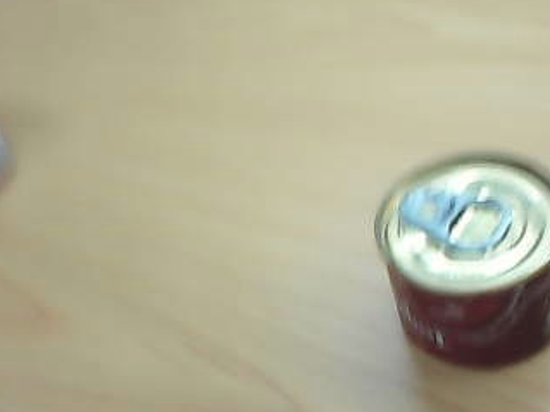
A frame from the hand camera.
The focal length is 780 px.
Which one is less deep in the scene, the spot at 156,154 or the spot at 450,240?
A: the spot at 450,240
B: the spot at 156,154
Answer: A
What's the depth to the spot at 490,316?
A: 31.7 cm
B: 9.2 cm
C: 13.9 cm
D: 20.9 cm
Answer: D
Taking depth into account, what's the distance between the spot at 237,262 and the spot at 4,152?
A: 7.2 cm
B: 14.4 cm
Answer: B
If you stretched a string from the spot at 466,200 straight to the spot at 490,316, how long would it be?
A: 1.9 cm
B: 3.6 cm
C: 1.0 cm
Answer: B
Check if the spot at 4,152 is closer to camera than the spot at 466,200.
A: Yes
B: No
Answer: B
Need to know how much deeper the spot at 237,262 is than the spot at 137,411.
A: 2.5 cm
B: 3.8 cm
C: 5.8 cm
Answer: B
